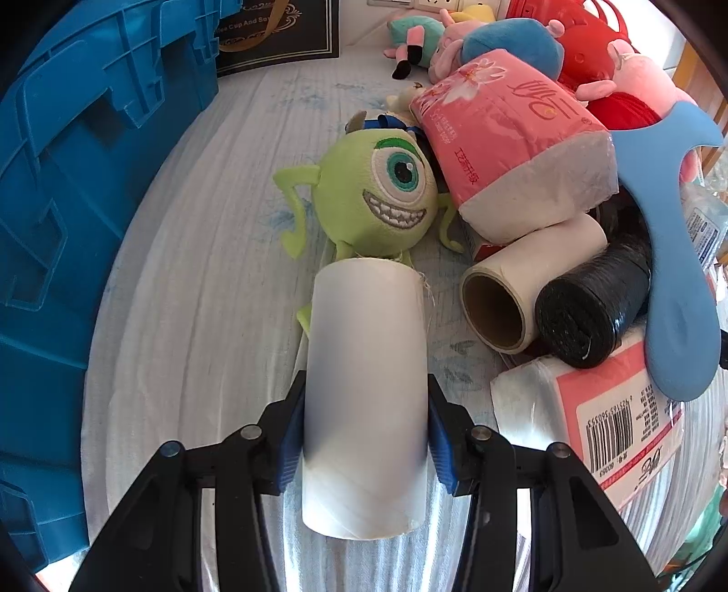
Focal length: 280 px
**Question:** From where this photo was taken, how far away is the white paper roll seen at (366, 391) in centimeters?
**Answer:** 8.7 cm

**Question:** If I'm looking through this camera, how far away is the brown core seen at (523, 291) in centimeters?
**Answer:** 9.9 cm

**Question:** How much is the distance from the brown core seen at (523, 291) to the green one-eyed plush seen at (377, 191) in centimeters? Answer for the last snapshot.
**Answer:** 7.7 cm

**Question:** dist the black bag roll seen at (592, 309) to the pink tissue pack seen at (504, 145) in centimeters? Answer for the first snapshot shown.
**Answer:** 7.9 cm

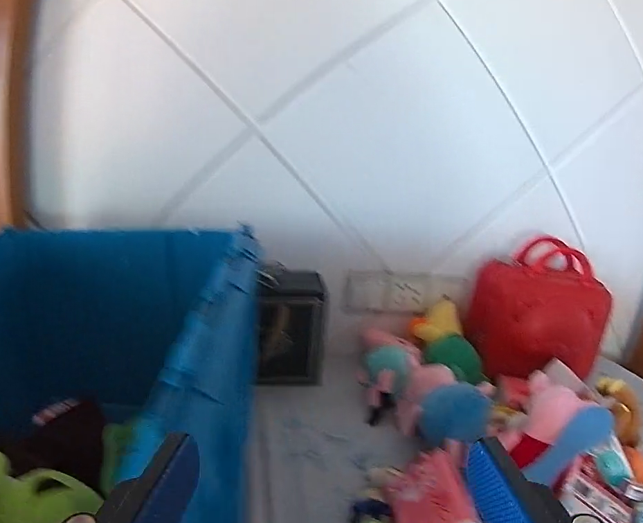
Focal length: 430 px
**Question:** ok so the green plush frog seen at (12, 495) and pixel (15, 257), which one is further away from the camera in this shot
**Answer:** pixel (15, 257)

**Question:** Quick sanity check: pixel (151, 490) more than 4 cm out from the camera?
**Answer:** yes

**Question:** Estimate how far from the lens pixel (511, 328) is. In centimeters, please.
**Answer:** 71.3 cm

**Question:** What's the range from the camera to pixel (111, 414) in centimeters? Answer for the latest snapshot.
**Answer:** 57.3 cm

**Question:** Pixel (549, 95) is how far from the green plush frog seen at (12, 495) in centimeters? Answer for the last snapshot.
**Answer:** 101.9 cm

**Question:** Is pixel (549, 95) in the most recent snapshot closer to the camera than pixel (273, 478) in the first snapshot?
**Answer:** no

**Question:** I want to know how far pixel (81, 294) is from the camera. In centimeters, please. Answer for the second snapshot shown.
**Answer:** 54.1 cm

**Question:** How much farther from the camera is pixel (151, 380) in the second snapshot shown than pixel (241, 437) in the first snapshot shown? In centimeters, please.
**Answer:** 51.9 cm

